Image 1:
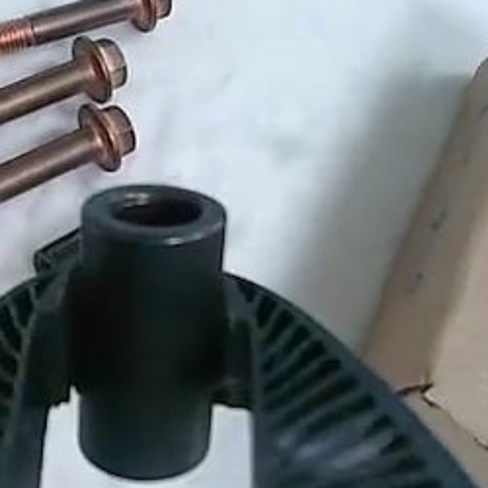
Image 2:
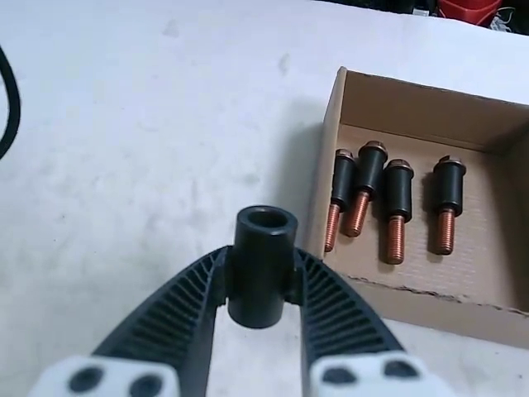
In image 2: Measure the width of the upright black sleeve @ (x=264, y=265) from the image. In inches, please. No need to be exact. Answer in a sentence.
My estimate is 1 inch.

